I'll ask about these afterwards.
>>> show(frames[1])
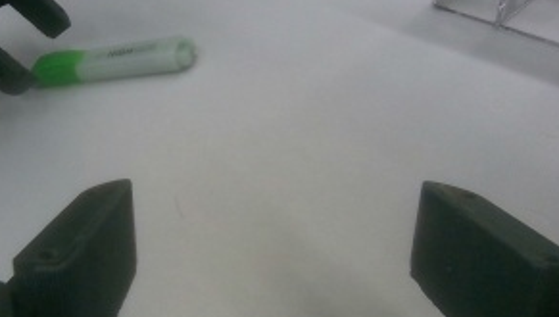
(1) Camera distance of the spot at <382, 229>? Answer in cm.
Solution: 17.4 cm.
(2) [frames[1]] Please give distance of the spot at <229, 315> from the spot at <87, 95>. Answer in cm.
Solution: 18.7 cm.
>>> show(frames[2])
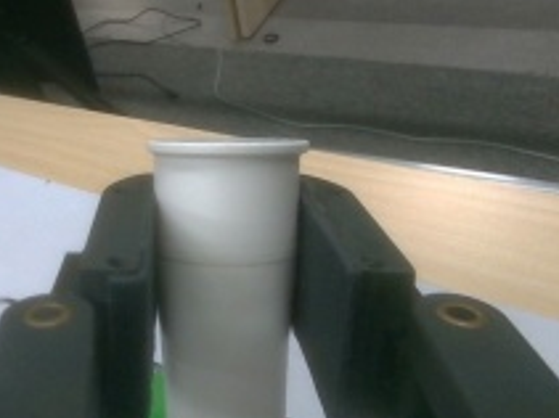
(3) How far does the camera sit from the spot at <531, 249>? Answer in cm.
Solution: 32.9 cm.
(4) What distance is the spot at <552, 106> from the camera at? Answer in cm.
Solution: 144.6 cm.
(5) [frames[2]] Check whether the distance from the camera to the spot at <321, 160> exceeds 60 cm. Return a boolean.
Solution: False
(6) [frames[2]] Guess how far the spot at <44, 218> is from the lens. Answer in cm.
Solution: 35.3 cm.
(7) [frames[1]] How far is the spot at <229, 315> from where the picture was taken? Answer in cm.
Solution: 15.9 cm.
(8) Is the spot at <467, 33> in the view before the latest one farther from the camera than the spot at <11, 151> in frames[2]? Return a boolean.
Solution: False
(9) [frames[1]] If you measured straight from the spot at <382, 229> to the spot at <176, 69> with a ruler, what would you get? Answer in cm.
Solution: 16.7 cm.
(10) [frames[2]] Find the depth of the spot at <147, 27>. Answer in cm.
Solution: 194.8 cm.
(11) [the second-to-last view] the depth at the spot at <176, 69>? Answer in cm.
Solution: 26.7 cm.
